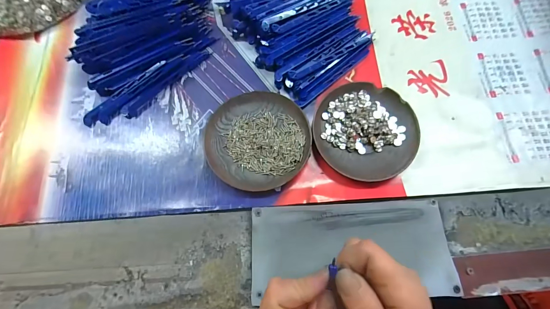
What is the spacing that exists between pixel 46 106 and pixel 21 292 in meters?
0.21

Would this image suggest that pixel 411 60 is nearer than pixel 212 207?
No

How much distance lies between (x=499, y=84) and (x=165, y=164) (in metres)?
0.41

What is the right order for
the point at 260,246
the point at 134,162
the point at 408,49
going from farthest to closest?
the point at 408,49, the point at 134,162, the point at 260,246

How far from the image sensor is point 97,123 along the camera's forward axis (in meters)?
0.34

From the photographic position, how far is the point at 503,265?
0.28 m

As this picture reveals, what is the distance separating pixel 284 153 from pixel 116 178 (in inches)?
7.61

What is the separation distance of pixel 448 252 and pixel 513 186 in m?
0.11

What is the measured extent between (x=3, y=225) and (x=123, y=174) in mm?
135

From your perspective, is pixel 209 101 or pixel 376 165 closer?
pixel 376 165

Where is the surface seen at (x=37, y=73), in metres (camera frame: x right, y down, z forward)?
(-0.308, -0.105, 0.360)

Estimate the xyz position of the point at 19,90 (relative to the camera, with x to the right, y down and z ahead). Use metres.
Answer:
(-0.328, -0.082, 0.357)

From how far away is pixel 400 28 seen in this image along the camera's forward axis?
1.198ft

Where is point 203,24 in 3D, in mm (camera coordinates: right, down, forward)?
(-96, -174, 371)

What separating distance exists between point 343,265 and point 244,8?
0.31 meters

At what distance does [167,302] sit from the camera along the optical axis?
0.909 feet

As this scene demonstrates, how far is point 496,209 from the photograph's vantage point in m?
0.30

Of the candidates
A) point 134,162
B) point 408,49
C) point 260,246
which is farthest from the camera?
point 408,49

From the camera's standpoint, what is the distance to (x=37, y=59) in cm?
36.6

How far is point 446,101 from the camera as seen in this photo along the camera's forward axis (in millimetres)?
334

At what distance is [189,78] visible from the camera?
354mm

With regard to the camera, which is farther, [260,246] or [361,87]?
[361,87]

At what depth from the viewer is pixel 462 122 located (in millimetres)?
324
